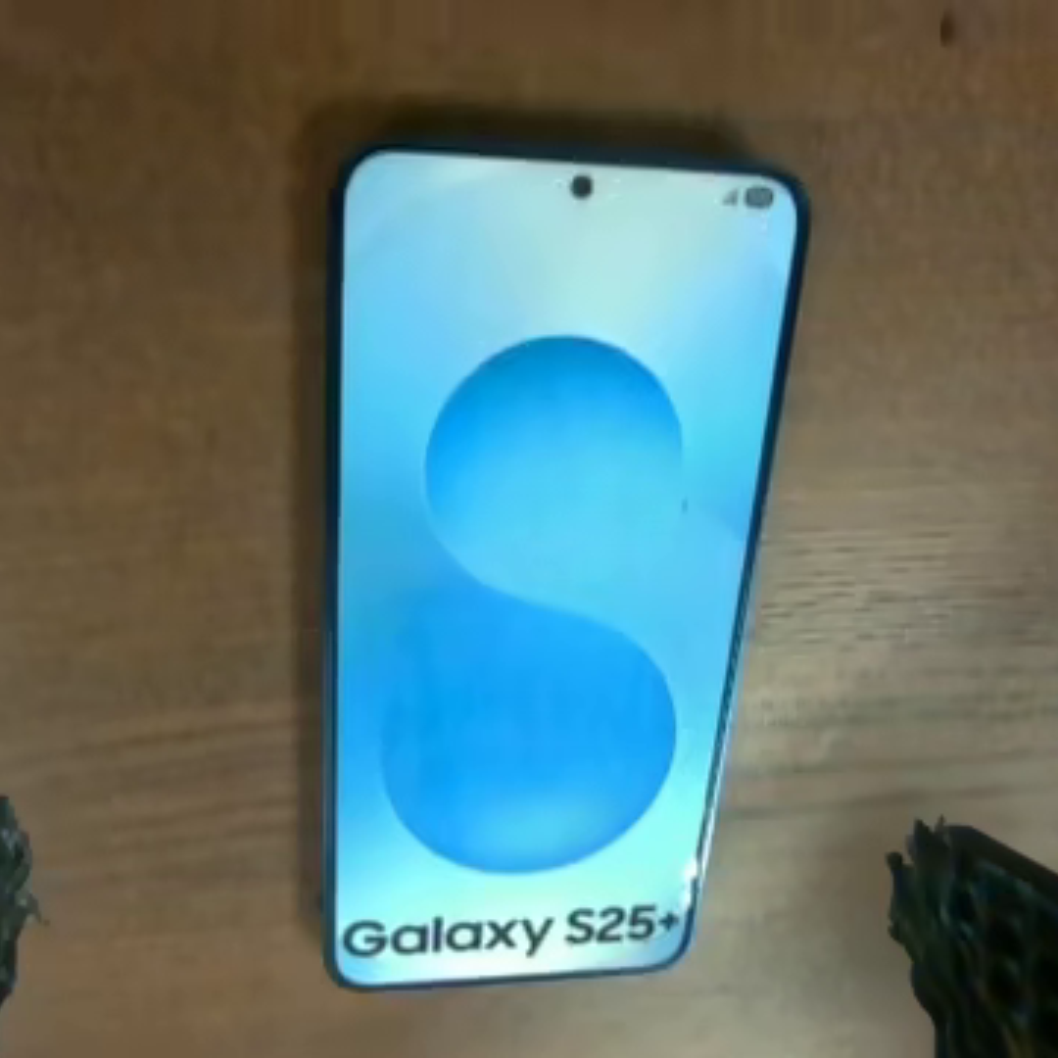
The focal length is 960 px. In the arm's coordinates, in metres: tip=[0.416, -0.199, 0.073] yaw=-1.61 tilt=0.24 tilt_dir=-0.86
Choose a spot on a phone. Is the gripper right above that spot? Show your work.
Phone: pixel (568, 289)
Spot straight below the gripper: (401, 606)
Error right in the picture: about 0.027 m
Error up in the picture: about 0.053 m
Picture right, in the arm's axes = (cos(yaw), sin(yaw)) = (cos(-1.61), sin(-1.61)) = (-0.039, -0.999)
Picture up, in the arm's axes = (-sin(yaw), cos(yaw)) = (0.999, -0.039)
Move = error right * picture right + error up * picture up = 0.027 * (-0.039, -0.999) + 0.053 * (0.999, -0.039) = (0.052, -0.029) m
Goal = tip + move = (0.416, -0.199) + (0.052, -0.029) = (0.468, -0.228) m
Length of the move = sqrt(0.052^2 + (-0.029)^2) = 0.060 m
Lined up (within 0.02 m)? 0.060 >= 0.02, so no
